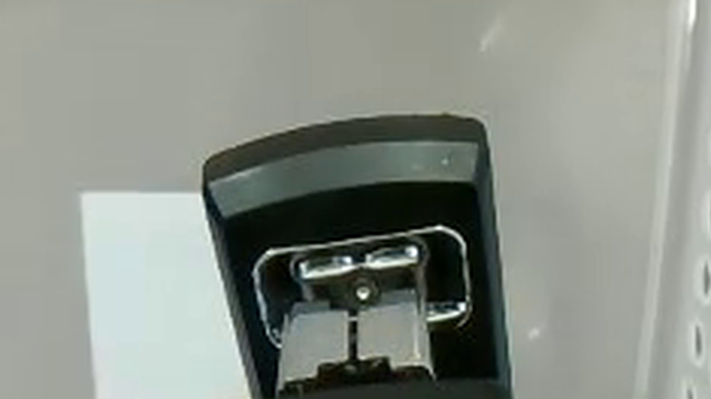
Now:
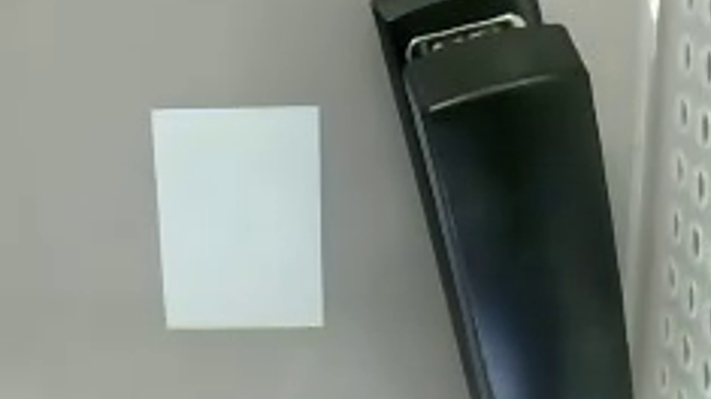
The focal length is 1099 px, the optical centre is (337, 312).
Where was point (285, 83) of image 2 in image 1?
hidden
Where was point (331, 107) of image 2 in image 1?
hidden
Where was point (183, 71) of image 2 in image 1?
[121, 144]
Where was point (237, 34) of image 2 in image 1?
[185, 103]
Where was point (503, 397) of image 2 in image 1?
out of view
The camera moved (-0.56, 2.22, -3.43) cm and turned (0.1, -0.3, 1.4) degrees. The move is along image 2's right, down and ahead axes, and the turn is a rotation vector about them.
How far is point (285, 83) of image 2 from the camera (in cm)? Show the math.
Match in image 1: hidden, so can't triangulate
Depth ~ 22.4 cm
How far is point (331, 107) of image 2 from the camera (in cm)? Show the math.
Match in image 1: hidden, so can't triangulate
Depth ~ 22.6 cm
